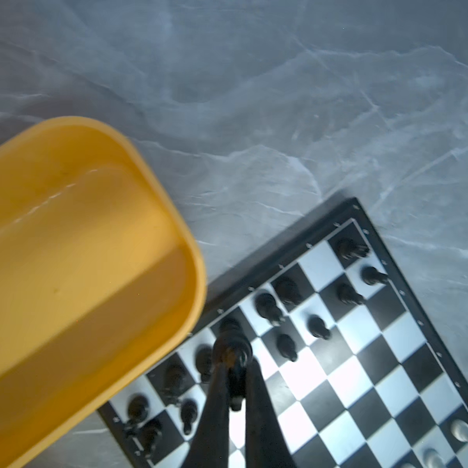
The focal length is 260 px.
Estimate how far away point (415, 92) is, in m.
0.272
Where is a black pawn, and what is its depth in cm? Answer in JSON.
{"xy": [284, 343], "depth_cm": 22.7}
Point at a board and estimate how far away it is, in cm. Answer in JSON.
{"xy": [370, 395], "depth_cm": 23.7}
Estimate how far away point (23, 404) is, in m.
0.220
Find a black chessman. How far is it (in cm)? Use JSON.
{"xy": [266, 306], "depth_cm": 22.7}
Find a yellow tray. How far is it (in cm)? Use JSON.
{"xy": [40, 272], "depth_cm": 22.6}
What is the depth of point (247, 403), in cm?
7.3
